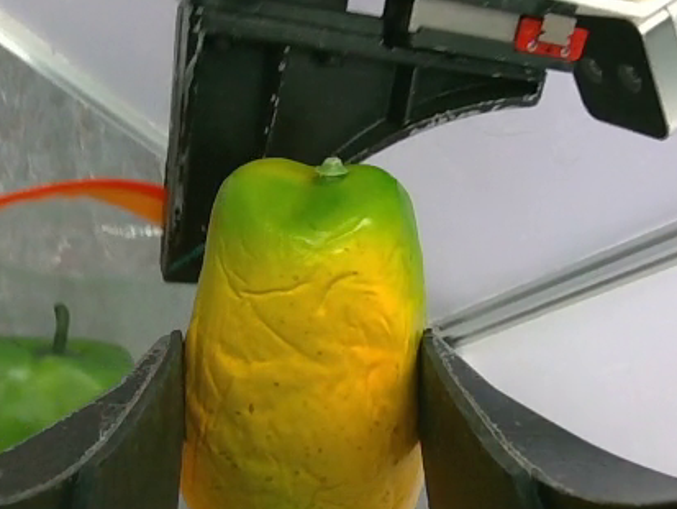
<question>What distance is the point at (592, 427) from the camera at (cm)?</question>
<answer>64</answer>
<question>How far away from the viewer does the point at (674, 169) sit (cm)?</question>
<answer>61</answer>
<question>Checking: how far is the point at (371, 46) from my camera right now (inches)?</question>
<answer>7</answer>
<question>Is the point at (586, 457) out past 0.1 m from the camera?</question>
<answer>no</answer>
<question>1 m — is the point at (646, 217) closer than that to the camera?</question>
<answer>yes</answer>
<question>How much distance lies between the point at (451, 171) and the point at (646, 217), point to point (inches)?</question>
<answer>8</answer>
